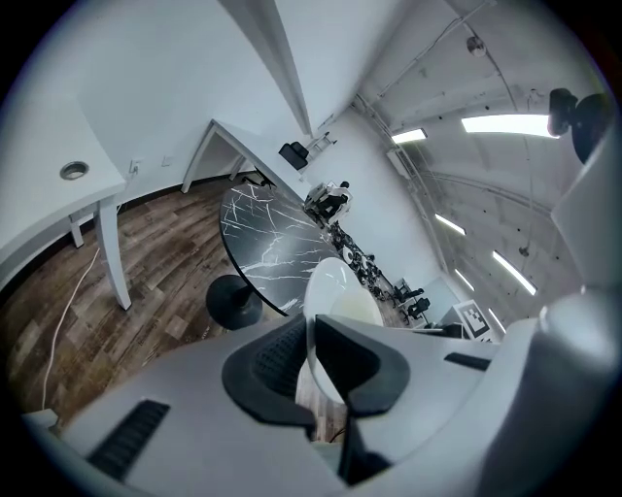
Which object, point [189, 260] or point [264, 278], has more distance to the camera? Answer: Point [189, 260]
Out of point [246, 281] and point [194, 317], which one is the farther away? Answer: Point [194, 317]
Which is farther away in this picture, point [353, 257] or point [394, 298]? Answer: Point [394, 298]
